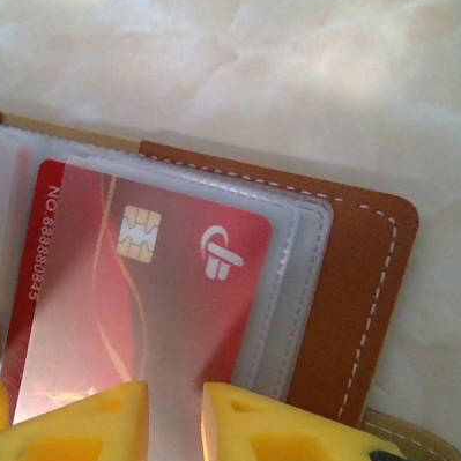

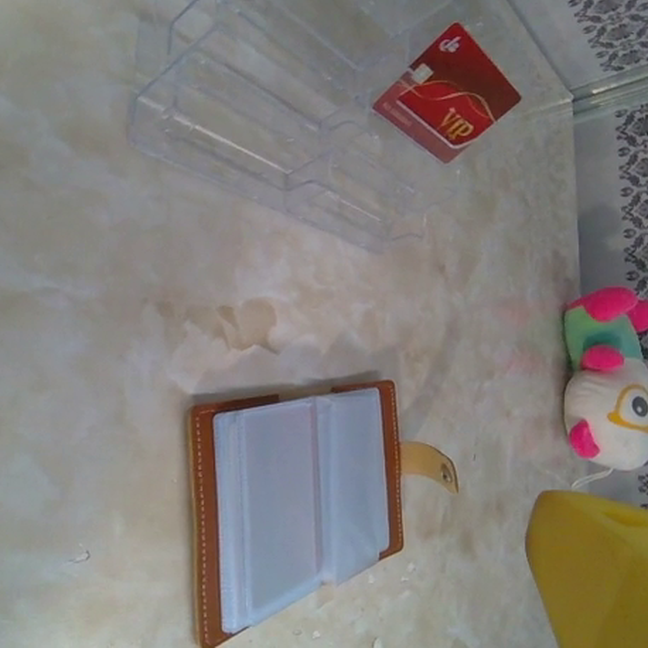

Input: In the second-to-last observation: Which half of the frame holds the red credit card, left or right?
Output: left
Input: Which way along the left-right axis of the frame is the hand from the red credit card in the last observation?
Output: left
